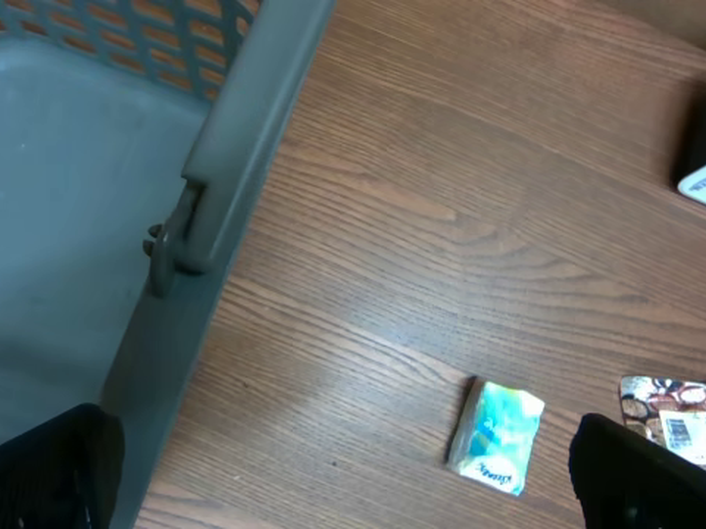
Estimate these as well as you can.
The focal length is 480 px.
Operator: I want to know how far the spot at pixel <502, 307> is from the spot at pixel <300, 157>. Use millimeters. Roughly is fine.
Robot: about 209 mm
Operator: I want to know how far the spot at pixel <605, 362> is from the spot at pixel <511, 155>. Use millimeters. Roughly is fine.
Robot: about 195 mm
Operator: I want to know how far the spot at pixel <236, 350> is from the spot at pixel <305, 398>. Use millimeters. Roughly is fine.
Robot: about 65 mm
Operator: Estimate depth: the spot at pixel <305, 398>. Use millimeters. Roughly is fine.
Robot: about 370 mm
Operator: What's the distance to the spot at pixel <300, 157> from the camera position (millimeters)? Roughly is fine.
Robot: about 397 mm
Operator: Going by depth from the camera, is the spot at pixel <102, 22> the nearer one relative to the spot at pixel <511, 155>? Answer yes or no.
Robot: yes
